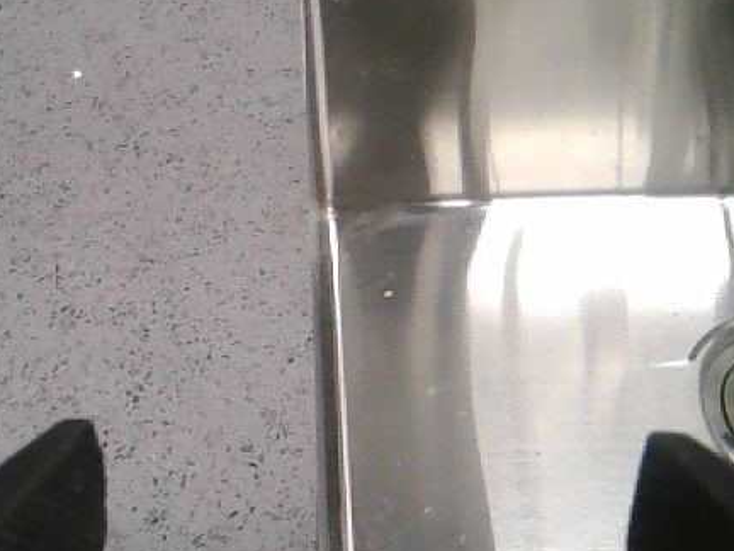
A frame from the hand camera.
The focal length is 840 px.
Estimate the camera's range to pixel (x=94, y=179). Approx. 33.1 cm
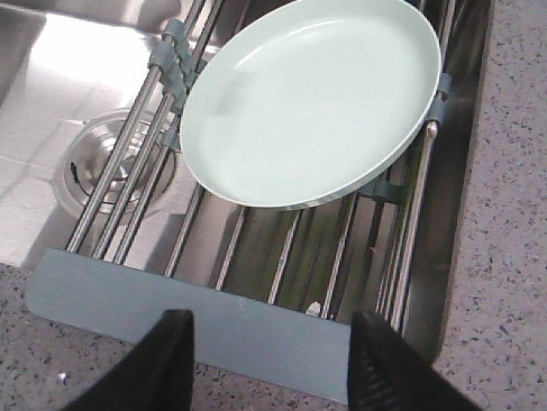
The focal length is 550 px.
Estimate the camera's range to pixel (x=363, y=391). Approx. 10.4 cm
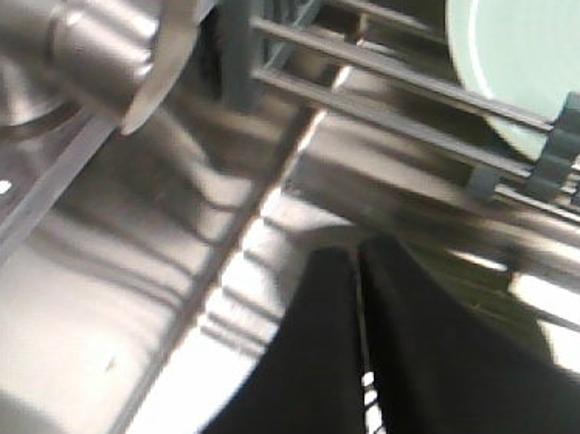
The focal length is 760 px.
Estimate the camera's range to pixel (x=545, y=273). Approx. 47.9 cm
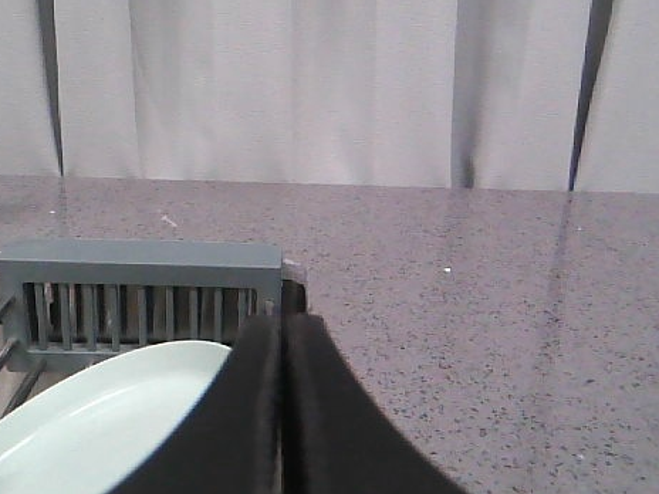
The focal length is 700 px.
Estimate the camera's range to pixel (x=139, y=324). Approx. 46.7 cm
